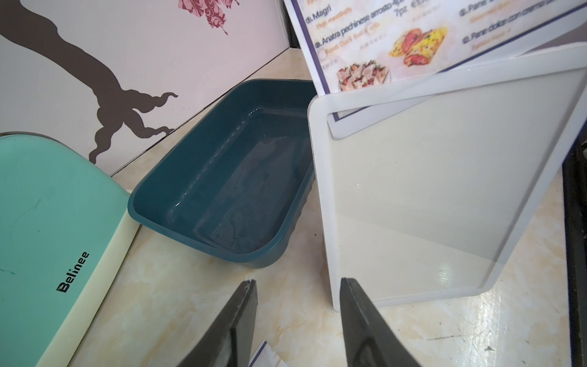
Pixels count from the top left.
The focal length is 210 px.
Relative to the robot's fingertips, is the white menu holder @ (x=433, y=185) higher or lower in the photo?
higher
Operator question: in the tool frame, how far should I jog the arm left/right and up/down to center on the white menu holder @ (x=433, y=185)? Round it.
right: 9cm, up: 2cm
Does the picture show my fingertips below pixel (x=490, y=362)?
no
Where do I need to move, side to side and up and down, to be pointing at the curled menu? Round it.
right: 4cm, up: 10cm
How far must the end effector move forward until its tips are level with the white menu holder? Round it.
about 6cm
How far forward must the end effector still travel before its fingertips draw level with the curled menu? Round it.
about 6cm
